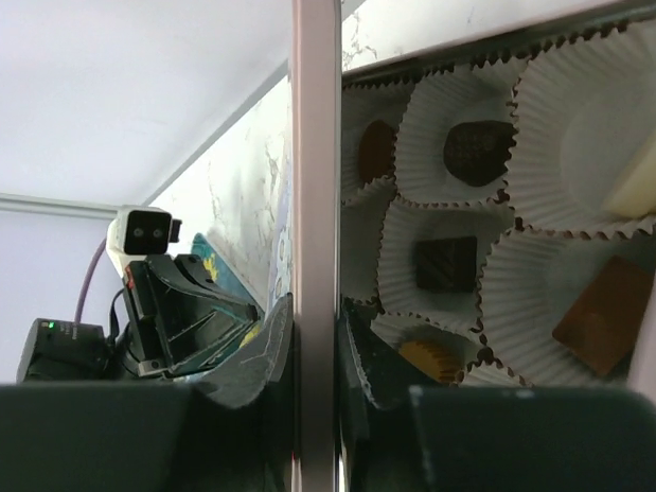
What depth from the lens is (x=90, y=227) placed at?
36.38 inches

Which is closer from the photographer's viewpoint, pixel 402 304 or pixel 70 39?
pixel 402 304

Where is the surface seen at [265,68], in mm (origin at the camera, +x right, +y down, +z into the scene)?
(-63, -179, 416)

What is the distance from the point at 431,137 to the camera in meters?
0.206

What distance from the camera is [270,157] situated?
39.2 cm

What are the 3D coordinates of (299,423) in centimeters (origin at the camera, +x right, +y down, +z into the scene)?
(-0.7, 4.6, 10.7)

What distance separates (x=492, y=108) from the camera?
189 mm

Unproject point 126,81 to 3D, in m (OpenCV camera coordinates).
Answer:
(-0.213, -0.174, 0.432)

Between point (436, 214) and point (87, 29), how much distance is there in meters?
0.344

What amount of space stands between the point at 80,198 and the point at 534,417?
990 mm

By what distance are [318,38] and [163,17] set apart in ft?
1.017

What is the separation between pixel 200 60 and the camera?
15.85 inches

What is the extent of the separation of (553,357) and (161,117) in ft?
1.655

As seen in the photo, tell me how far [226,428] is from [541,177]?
15.4 centimetres

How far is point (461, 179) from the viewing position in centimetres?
19.7

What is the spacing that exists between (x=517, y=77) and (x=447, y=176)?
0.055 metres

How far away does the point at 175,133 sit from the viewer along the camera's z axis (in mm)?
560

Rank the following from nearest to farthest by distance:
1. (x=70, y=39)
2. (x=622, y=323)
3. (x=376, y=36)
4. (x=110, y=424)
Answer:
(x=110, y=424)
(x=622, y=323)
(x=376, y=36)
(x=70, y=39)

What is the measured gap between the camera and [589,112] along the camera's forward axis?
0.150 meters

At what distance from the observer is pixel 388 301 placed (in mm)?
215

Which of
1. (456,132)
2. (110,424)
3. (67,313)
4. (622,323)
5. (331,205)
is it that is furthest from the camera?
(67,313)

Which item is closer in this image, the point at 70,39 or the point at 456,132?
the point at 456,132

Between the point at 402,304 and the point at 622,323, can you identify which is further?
the point at 402,304
